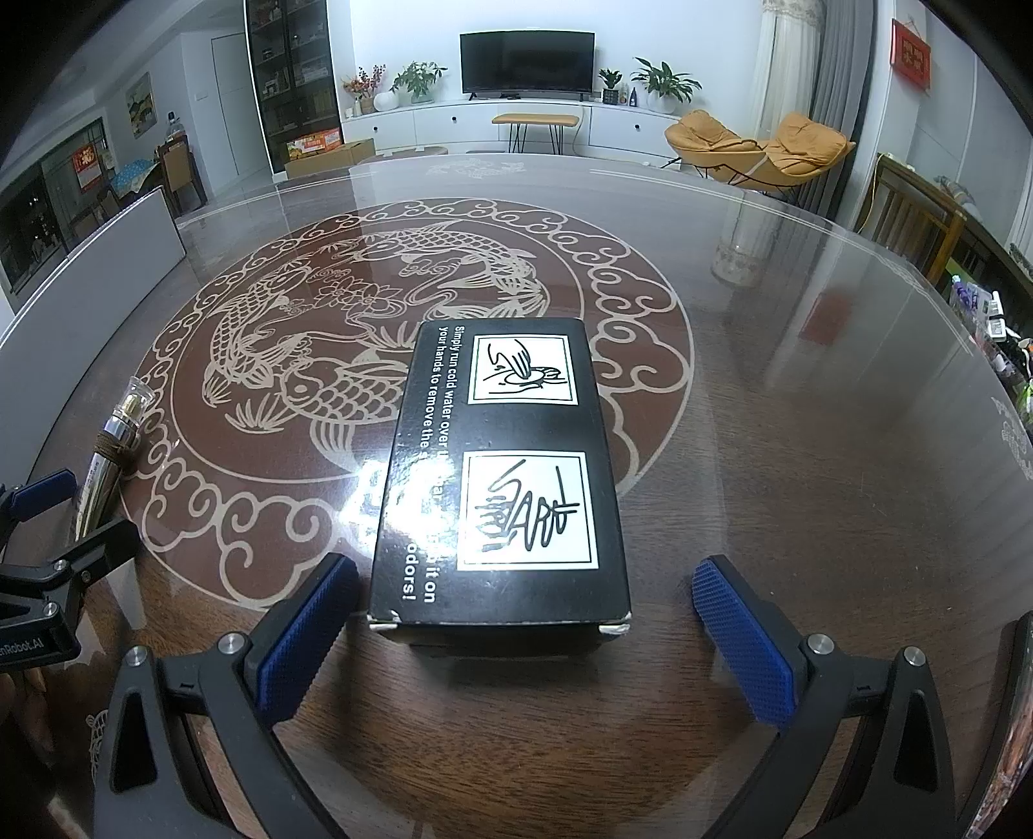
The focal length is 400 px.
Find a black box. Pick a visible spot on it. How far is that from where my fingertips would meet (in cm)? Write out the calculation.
Where the fingertips would meet: at (525, 551), depth: about 12.9 cm
Black box: at (500, 525), depth: about 8.9 cm
Forward = object depth - fingertip depth = 8.9 - 12.9 = -4.0 cm
Right of the fingertips: about -0.6 cm
Down from the fingertips: about -1.8 cm
Total distance = sqrt(forward^2 + right^2 + down^2) = sqrt((-4.0)^2 + (-0.6)^2 + (-1.8)^2) = 4.4 cm
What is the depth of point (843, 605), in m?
0.100
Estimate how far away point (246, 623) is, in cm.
10.1
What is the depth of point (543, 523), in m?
0.089
